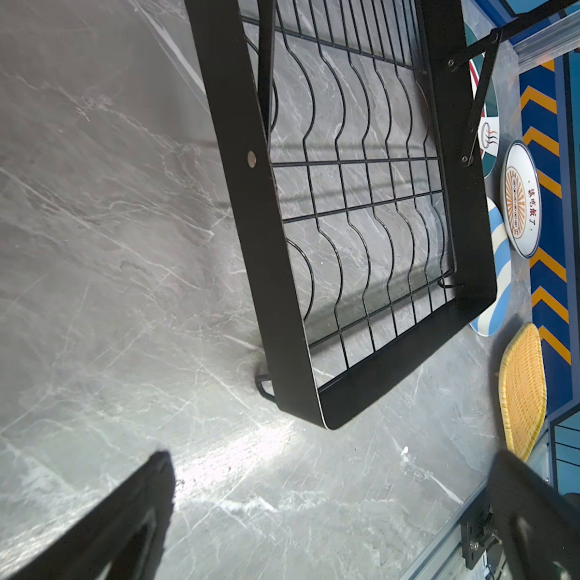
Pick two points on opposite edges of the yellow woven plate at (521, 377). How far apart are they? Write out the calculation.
Physical size ≈ 21.8 cm
Edges: (517, 333), (528, 455)
Apparent size = √((528 − 517)² + (455 − 333)²) = 122 px
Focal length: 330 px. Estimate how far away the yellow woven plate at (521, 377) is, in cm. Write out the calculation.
Distance = focal length × physical size / apparent size = 330 × 21.8 / 122 = 59.0 cm
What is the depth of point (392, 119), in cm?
36.2
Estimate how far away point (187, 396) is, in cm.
20.9
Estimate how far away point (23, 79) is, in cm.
16.1
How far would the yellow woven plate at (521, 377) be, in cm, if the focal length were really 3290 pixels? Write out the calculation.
Distance = focal length × physical size / apparent size = 3290 × 21.8 / 122 = 587.9 cm
